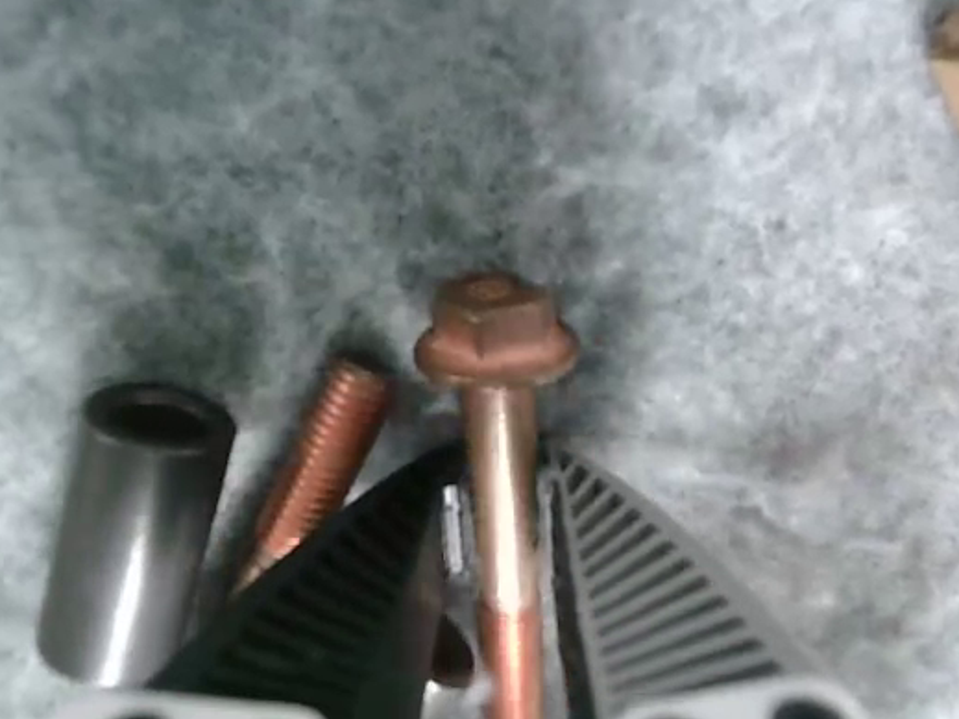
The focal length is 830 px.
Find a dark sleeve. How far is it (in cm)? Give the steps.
Position in the image: (133, 525)
Opposite edges: (97, 683), (167, 384)
Size in pixels = sqrt((167 - 97)^2 + (683 - 384)^2) = 307 px
Physical size: about 3.8 cm
Depth = focal length * physical size / size in pixels = 830 * 3.8 / 307 = 10.3 cm
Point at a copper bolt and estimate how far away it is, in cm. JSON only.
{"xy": [497, 344], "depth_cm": 9.9}
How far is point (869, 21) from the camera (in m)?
0.108
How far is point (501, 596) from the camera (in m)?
0.116
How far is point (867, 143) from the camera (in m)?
0.113
